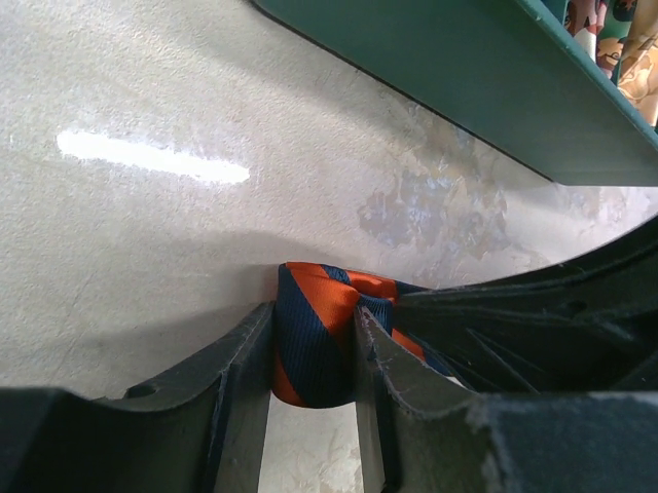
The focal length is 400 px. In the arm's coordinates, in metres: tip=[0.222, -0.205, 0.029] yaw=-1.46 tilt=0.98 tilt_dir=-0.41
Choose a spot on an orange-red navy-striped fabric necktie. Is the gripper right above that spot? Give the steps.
Orange-red navy-striped fabric necktie: at (319, 297)
Spot straight below the gripper: (313, 315)
Gap right in the picture ≈ -0.011 m
Gap up in the picture ≈ 0.010 m
Picture right, in the arm's axes = (cos(yaw), sin(yaw)) = (cos(-1.46), sin(-1.46)) = (0.111, -0.994)
Picture up, in the arm's axes = (-sin(yaw), cos(yaw)) = (0.994, 0.111)
Move = gap right · picture right + gap up · picture up = -0.011 · (0.111, -0.994) + 0.010 · (0.994, 0.111) = (0.009, 0.012) m
Goal = tip + move = (0.222, -0.205) + (0.009, 0.012) = (0.231, -0.193) m
Length of the move = √(0.009² + 0.012²) = 0.015 m
Lined up (within 0.02 m)? 0.015 < 0.02, so yes
